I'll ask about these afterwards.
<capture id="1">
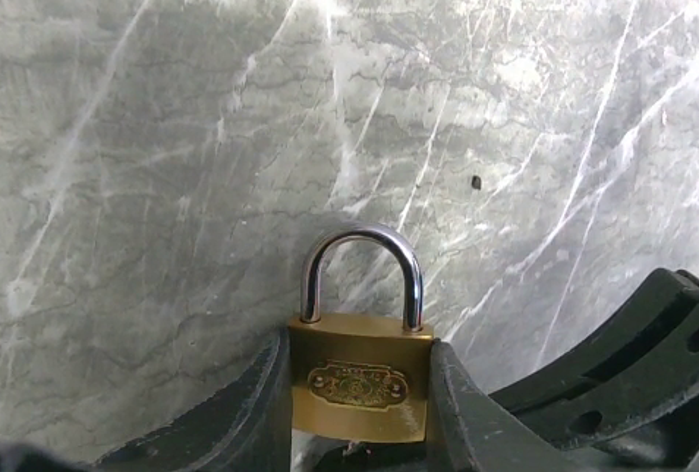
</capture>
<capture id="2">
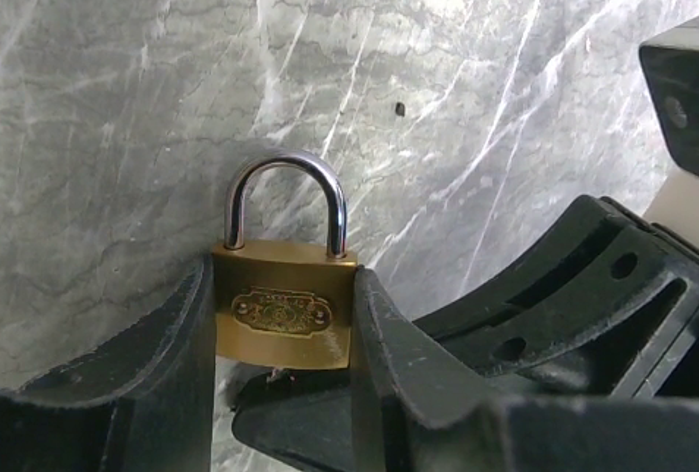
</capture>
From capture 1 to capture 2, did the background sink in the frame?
No.

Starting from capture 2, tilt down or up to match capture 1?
Up.

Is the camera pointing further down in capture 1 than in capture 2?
No.

